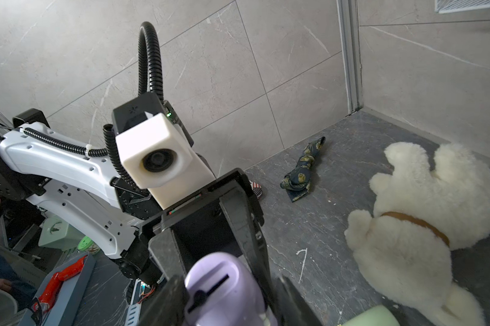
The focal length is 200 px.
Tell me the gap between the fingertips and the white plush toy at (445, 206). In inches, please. 13.9
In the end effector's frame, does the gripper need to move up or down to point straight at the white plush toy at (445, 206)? down
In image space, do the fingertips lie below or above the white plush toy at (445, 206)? below
